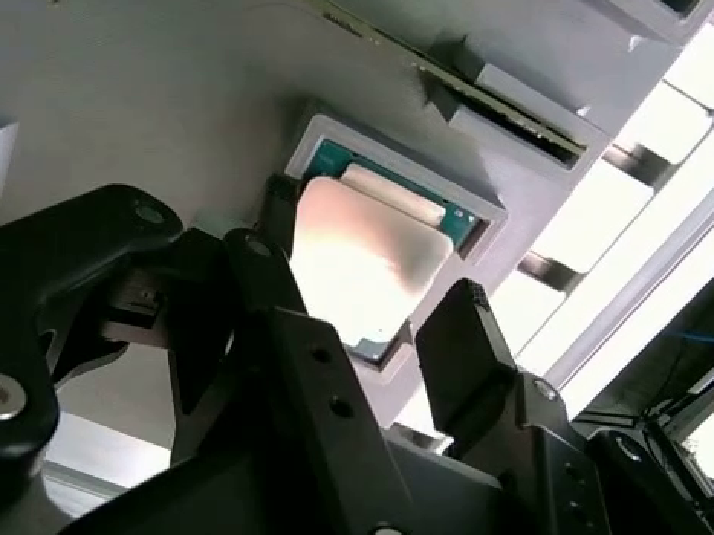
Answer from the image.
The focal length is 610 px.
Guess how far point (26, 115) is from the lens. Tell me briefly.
Measured from the camera, point (26, 115) is 153mm away.
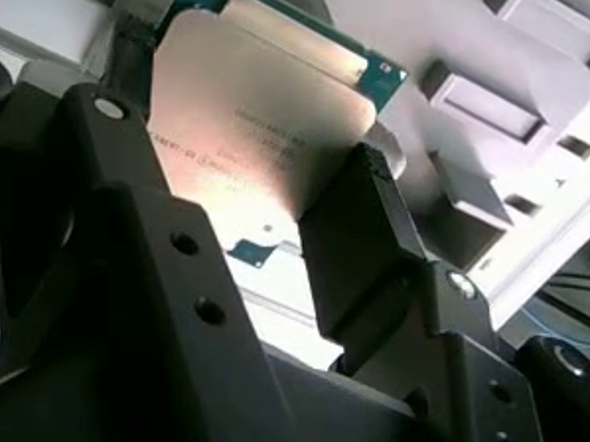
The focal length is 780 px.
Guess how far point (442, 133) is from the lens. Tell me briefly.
Measured from the camera, point (442, 133) is 388mm away.
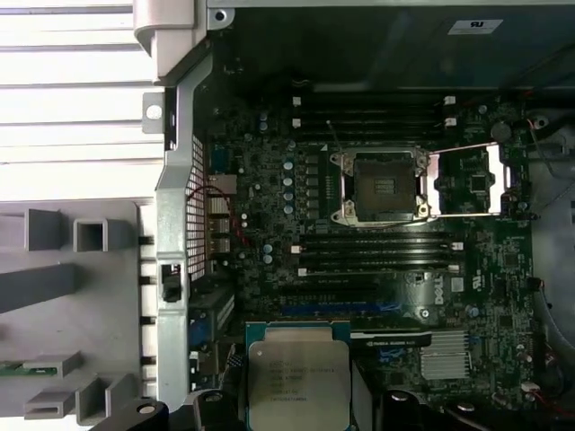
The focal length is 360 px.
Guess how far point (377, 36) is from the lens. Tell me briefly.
Measured from the camera, point (377, 36) is 243mm away.
